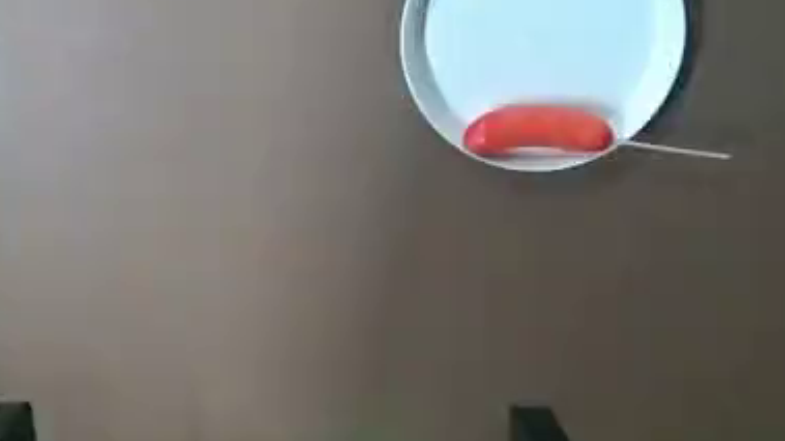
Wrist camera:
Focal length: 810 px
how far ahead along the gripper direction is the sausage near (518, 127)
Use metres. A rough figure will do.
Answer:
Approximately 0.39 m.
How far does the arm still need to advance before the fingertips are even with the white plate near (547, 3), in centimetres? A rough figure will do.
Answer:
Approximately 39 cm.
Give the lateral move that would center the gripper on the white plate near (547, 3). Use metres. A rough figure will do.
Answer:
0.16 m to the right.
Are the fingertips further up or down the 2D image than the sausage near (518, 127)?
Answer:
Down.
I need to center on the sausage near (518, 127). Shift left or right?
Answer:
Right.
